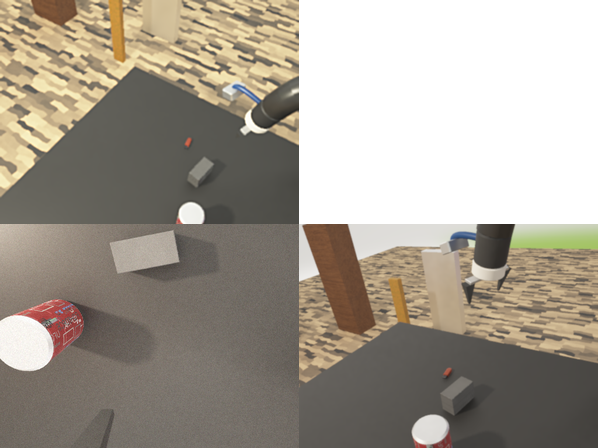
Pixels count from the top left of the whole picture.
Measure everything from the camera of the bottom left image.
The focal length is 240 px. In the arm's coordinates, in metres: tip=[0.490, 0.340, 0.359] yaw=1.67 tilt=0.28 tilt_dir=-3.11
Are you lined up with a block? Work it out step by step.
Block: pixel (145, 252)
Going straight down, the gripper lands at: (186, 292)
Error right in the image ≈ -0.056 m
Error up in the image ≈ 0.064 m
Image right, in the arm's axes = (cos(yaw), sin(yaw)) = (cos(1.67), sin(1.67)) = (-0.099, 0.995)
Image up, in the arm's axes = (-sin(yaw), cos(yaw)) = (-0.995, -0.099)
Move = error right × image right + error up × image up = -0.056 × (-0.099, 0.995) + 0.064 × (-0.995, -0.099) = (-0.058, -0.062) m
Target = tip + move = (0.490, 0.340) + (-0.058, -0.062) = (0.432, 0.278) m
Length of the move = √((-0.058)² + (-0.062)²) = 0.085 m
Lined up (within 0.02 m)? 0.085 ≥ 0.02, so no
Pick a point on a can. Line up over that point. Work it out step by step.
Can: pixel (37, 334)
Going straight down, the gripper lands at: (186, 292)
Error right in the image ≈ -0.185 m
Error up in the image ≈ -0.030 m
Image right, in the arm's axes = (cos(yaw), sin(yaw)) = (cos(1.67), sin(1.67)) = (-0.099, 0.995)
Image up, in the arm's axes = (-sin(yaw), cos(yaw)) = (-0.995, -0.099)
Move = error right × image right + error up × image up = -0.185 × (-0.099, 0.995) + (-0.030) × (-0.995, -0.099) = (0.048, -0.181) m
Target = tip + move = (0.490, 0.340) + (0.048, -0.181) = (0.538, 0.159) m
Length of the move = √(0.048² + (-0.181)²) = 0.187 m
Lined up before the move (within 0.02 m)? 0.187 ≥ 0.02, so no
